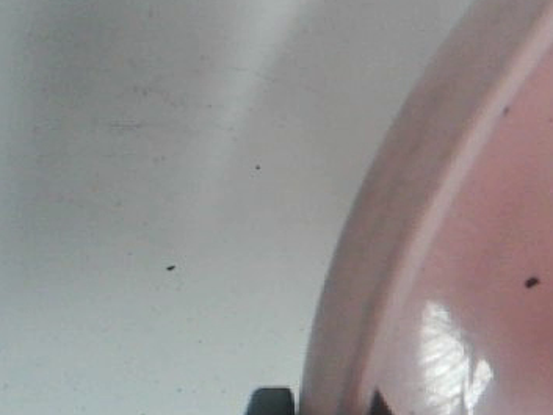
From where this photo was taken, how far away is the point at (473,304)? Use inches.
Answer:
4.9 in
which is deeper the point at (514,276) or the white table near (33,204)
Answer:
The white table near (33,204)
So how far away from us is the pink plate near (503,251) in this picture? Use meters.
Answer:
0.123 m
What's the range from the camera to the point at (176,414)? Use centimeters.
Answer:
20.4 cm
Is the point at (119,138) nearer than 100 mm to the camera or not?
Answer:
No
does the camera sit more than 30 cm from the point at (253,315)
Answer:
No
